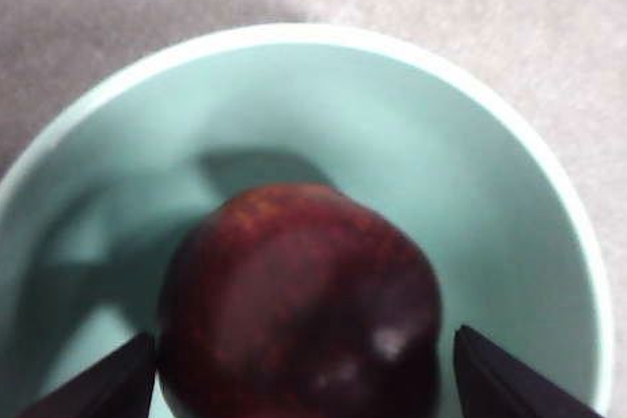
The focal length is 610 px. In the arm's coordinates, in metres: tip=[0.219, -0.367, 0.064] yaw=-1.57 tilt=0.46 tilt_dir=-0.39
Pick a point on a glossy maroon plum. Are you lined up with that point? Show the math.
Glossy maroon plum: at (300, 334)
Spot straight below the gripper: (312, 347)
Offset right in the picture ≈ -0.007 m
Offset up in the picture ≈ 0.006 m
Picture right, in the arm's axes = (cos(yaw), sin(yaw)) = (cos(-1.57), sin(-1.57)) = (0.001, -1.000)
Picture up, in the arm's axes = (-sin(yaw), cos(yaw)) = (1.000, 0.001)
Move = offset right × picture right + offset up × picture up = -0.007 × (0.001, -1.000) + 0.006 × (1.000, 0.001) = (0.006, 0.007) m
New position = tip + move = (0.219, -0.367) + (0.006, 0.007) = (0.225, -0.360) m
Length of the move = √(0.006² + 0.007²) = 0.009 m
Lined up (within 0.02 m)? 0.009 < 0.02, so yes
